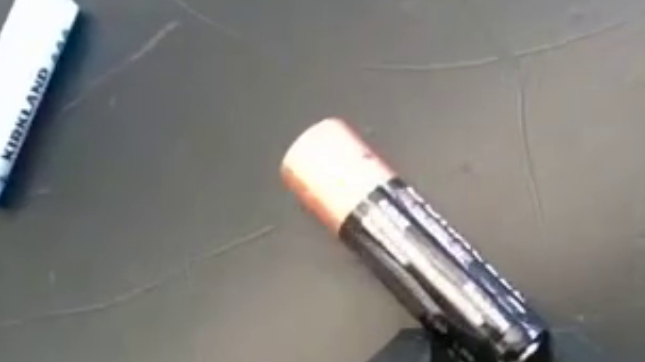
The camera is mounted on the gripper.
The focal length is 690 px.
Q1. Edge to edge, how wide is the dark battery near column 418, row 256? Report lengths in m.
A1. It's about 0.014 m across.

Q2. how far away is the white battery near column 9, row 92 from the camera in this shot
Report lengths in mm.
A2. Looks like 122 mm.

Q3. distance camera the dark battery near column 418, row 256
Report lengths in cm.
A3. Maybe 10.4 cm.

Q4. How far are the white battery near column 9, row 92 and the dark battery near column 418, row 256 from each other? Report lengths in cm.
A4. About 8.0 cm, straight-line.

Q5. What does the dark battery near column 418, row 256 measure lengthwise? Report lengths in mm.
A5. It's 51 mm long.

